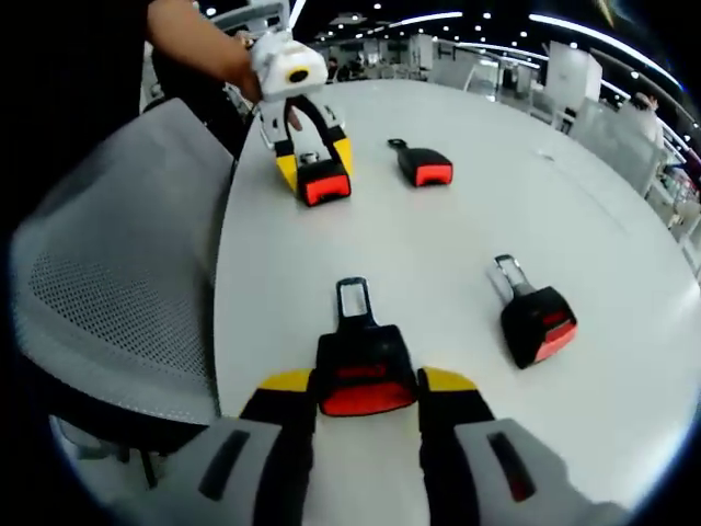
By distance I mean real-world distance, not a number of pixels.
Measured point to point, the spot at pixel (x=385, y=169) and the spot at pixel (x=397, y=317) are 207 mm apart.
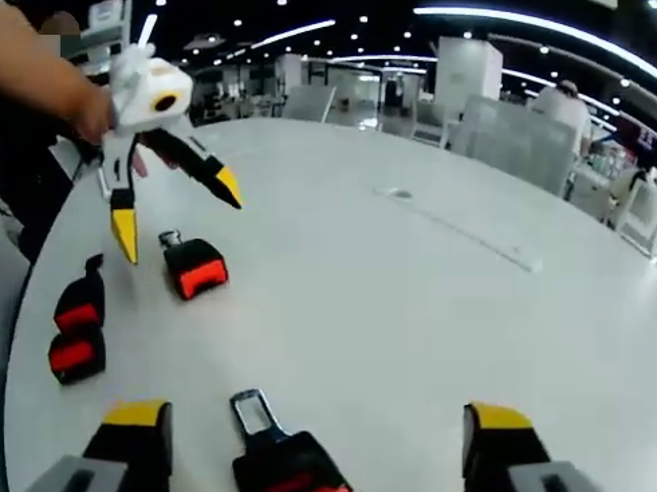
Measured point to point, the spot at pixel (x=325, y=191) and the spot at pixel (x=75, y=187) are 818 mm apart.
